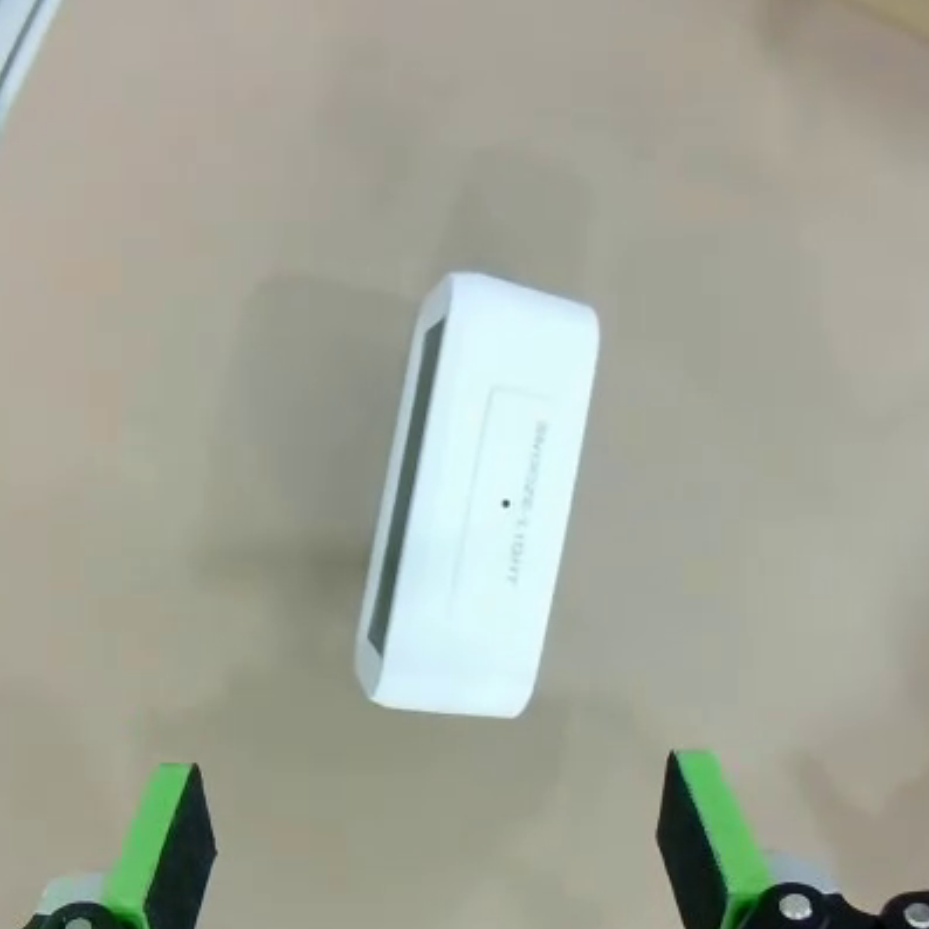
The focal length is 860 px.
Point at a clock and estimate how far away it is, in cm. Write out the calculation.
Location: (480, 497)
Opposite edges: (437, 712), (517, 287)
Size in the image = sqrt((517 - 437)^2 + (712 - 287)^2) = 432 px
Actual size ≈ 13.0 cm
Depth = focal length * actual size / size in the image = 860 * 13.0 / 432 = 25.9 cm
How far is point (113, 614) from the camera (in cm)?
30.2
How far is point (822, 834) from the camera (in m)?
0.354
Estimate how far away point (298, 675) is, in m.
0.313
